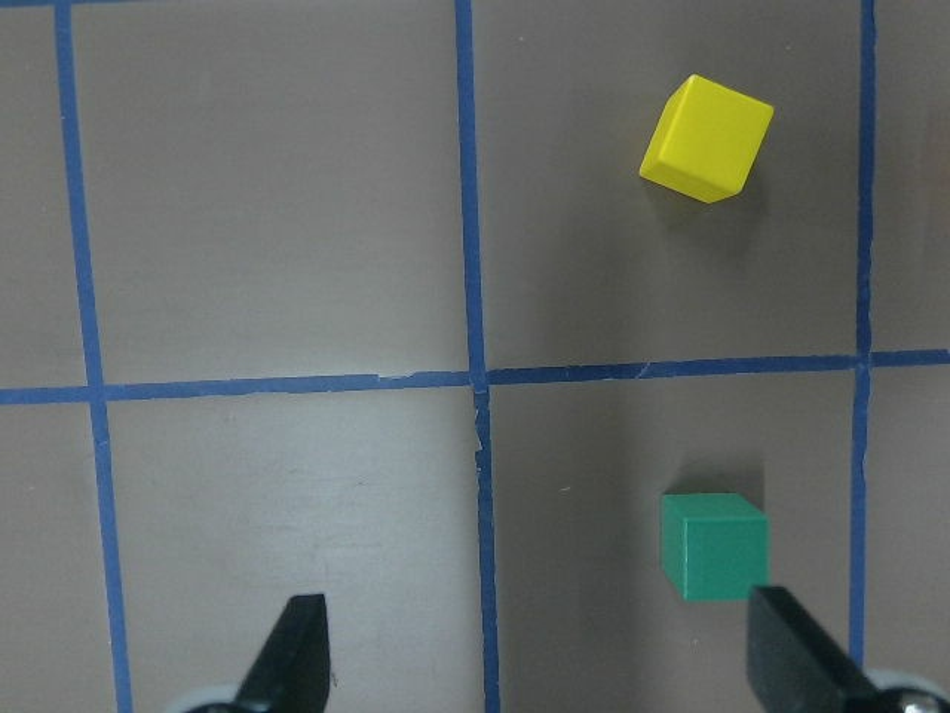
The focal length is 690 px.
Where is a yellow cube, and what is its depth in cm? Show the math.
Pixel: (710, 129)
Edge pixels: (684, 194), (727, 88)
Size in the image = sqrt((727 - 684)^2 + (194 - 88)^2) = 114 px
Actual size ≈ 6.1 cm
Depth = focal length * actual size / size in the image = 690 * 6.1 / 114 = 36.9 cm
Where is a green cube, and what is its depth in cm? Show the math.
Pixel: (714, 531)
Edge pixels: (662, 547), (768, 547)
Size in the image = 768 - 662 = 106 px
Actual size ≈ 6.2 cm
Depth = focal length * actual size / size in the image = 690 * 6.2 / 106 = 40.4 cm
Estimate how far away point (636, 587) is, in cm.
44.7
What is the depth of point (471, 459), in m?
0.437
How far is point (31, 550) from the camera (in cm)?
44.1
